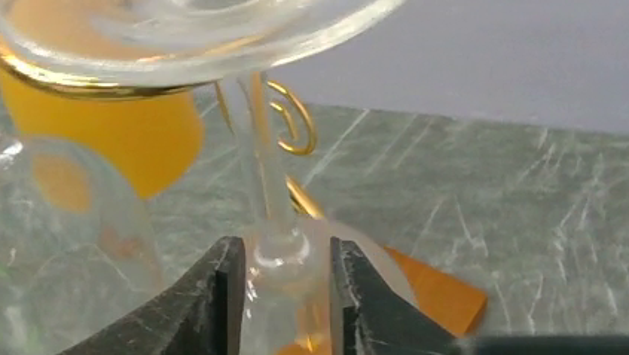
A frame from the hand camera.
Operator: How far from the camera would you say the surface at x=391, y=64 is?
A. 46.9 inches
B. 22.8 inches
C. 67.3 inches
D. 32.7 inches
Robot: B
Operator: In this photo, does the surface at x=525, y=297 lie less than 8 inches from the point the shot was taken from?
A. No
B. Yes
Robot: A
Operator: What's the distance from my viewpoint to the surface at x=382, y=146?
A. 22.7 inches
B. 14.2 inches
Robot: A
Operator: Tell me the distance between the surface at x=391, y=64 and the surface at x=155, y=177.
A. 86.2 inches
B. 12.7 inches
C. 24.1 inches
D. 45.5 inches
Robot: B
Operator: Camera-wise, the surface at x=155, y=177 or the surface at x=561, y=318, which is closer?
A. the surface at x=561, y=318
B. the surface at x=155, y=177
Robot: B
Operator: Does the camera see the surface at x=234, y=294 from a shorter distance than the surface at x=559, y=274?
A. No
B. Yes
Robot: B
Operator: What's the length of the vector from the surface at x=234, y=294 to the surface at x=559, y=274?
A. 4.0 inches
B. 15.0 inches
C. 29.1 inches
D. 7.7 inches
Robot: B
